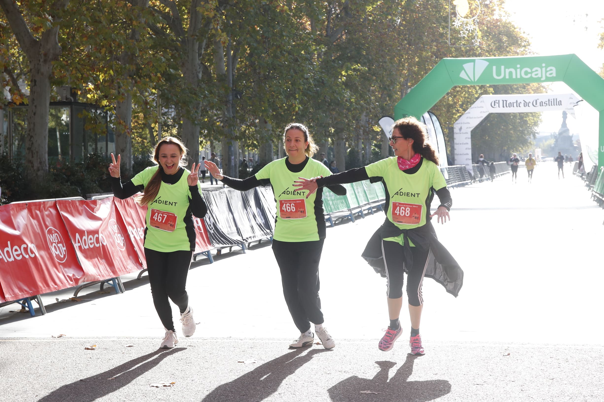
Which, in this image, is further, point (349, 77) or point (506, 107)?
point (506, 107)

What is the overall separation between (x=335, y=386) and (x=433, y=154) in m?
1.88

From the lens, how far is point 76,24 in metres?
21.7

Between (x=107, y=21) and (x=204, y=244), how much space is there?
7.36 metres

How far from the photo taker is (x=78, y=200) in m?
9.37

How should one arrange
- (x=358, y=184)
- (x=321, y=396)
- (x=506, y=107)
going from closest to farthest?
1. (x=321, y=396)
2. (x=358, y=184)
3. (x=506, y=107)

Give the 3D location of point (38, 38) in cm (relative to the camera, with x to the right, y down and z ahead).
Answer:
(-826, -510, 2508)

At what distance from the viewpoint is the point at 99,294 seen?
9.54 m

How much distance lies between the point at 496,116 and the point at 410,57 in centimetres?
3200

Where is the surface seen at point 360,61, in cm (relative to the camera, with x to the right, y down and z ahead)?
(259, -617, 3542)

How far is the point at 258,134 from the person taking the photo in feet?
98.7

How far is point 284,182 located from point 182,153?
89cm

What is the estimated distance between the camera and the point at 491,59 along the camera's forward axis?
2840cm

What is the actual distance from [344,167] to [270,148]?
405cm

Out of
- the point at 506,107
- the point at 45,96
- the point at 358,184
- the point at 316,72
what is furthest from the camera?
the point at 506,107

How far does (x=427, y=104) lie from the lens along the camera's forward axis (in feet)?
94.7

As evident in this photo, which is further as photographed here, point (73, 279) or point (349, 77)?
point (349, 77)

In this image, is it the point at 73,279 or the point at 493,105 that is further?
the point at 493,105

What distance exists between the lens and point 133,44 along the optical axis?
60.6ft

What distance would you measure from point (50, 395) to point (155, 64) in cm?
1505

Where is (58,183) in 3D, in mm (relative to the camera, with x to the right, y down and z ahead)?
(-5973, -423, 19570)

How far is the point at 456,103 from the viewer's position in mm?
52222

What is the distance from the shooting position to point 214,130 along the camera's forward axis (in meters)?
27.9
